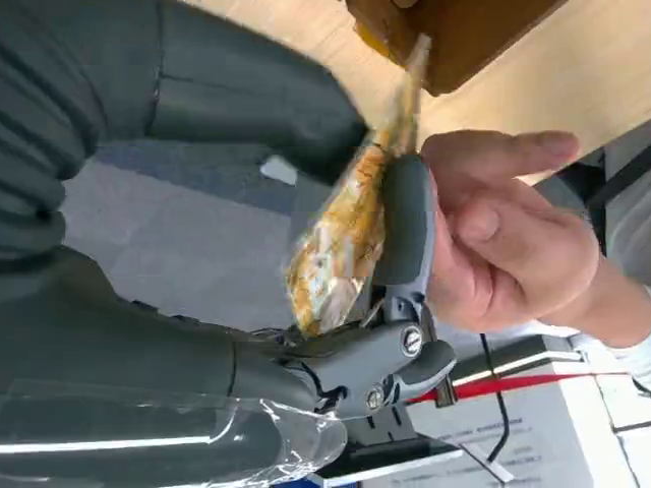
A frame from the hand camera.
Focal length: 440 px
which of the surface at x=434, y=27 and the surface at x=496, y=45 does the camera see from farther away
surface at x=434, y=27
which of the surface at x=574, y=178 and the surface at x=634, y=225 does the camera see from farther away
surface at x=574, y=178
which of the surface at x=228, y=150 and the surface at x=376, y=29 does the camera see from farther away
surface at x=228, y=150
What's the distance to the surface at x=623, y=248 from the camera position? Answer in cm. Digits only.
74.2
